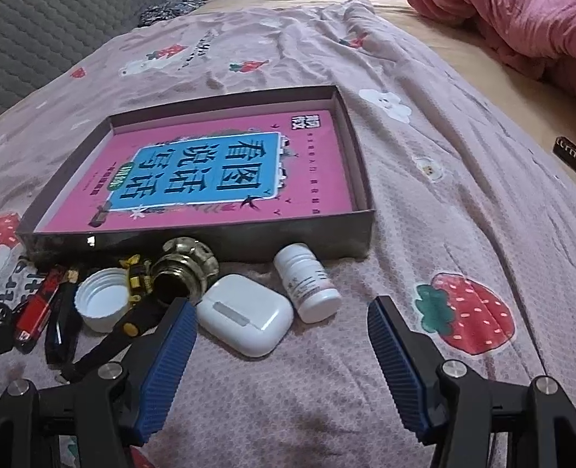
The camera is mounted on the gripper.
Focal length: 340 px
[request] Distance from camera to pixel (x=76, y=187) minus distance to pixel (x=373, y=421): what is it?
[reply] The camera's distance to pixel (x=76, y=187) is greater than its distance to pixel (x=373, y=421) by 16.6 cm.
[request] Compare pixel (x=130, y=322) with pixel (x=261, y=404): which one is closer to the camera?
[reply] The nearer to the camera, of pixel (x=130, y=322) and pixel (x=261, y=404), is pixel (x=261, y=404).
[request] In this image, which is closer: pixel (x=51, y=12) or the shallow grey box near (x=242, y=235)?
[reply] Of pixel (x=51, y=12) and the shallow grey box near (x=242, y=235), the lower depth value goes to the shallow grey box near (x=242, y=235).
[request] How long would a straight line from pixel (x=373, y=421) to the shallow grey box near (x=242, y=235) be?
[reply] Pixel (x=373, y=421) and the shallow grey box near (x=242, y=235) are 13.7 cm apart.
